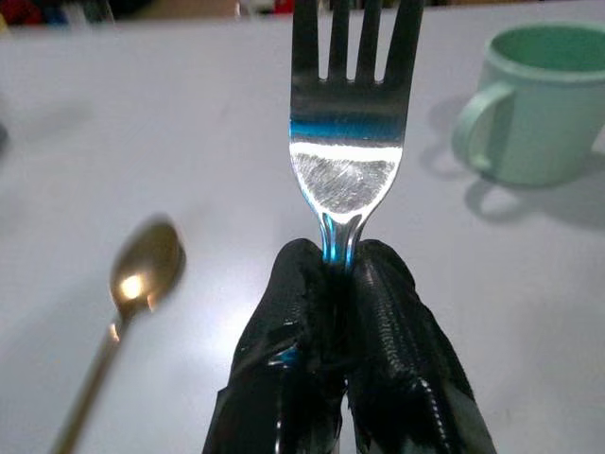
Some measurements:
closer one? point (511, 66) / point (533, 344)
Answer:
Going with point (533, 344).
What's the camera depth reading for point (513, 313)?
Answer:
The camera is 19.1 centimetres from point (513, 313).
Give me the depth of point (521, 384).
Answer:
Looks like 16.8 centimetres.
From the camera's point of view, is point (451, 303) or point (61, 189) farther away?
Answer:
Point (61, 189).
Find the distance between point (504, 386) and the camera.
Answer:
16.8 centimetres, roughly.
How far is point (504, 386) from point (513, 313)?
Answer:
Best guess: 4.0 centimetres.
